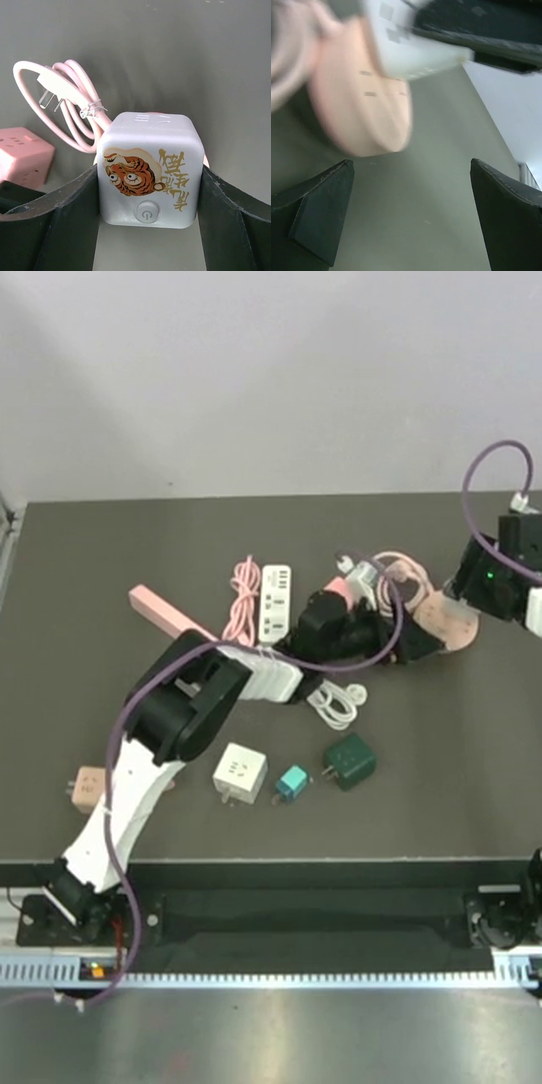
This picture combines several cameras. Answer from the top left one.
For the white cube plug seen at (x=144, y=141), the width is 5.5 centimetres.
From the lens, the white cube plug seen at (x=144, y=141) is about 11.2 centimetres away.
